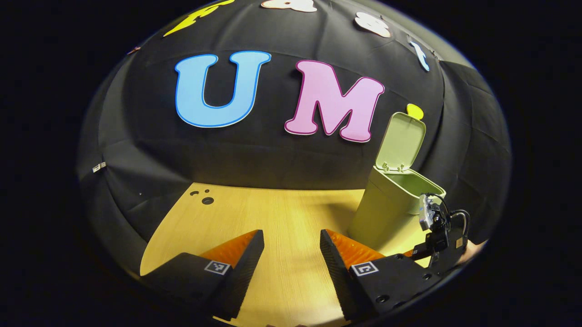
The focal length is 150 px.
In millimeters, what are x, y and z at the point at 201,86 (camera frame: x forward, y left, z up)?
(333, 286, 295)

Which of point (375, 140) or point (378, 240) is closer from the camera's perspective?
point (378, 240)

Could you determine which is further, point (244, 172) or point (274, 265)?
point (244, 172)

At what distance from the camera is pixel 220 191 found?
0.586 m

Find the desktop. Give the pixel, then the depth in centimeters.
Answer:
[273,213], 50.7 centimeters

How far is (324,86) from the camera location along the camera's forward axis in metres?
0.406

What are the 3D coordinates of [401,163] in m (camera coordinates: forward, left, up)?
(0.387, -0.371, 0.016)

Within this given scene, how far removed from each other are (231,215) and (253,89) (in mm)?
487

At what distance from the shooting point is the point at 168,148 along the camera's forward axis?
0.435 meters

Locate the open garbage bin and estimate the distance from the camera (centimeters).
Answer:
[386,200], 30.0 centimeters

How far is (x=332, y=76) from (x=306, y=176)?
45.9 cm

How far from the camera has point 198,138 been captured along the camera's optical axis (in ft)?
1.493

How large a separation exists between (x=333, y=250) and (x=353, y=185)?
0.647 meters

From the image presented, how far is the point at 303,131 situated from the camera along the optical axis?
1.624ft

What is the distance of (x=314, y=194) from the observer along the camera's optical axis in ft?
2.174

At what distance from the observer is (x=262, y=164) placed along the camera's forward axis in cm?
56.4

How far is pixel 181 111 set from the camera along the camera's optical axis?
0.358 m

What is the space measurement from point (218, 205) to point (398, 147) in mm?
670

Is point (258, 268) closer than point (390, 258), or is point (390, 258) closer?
point (390, 258)
